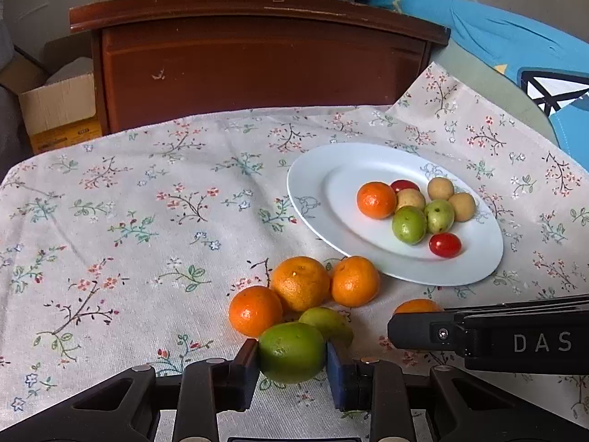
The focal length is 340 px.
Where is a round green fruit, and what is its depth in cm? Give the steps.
Pixel: (290, 351)
Endpoints: (289, 322), (296, 383)
Span in the image = √((296 - 289)² + (383 - 322)²) = 61 px
Real span ≈ 2.7 cm
Distance = focal length · real span / span in the image = 340 · 2.7 / 61 = 15.0 cm
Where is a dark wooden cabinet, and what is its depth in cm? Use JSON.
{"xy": [258, 73], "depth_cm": 36.2}
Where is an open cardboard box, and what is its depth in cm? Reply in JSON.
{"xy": [58, 105], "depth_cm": 36.8}
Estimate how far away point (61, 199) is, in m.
0.26
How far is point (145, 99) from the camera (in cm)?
32.7
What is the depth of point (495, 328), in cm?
9.8
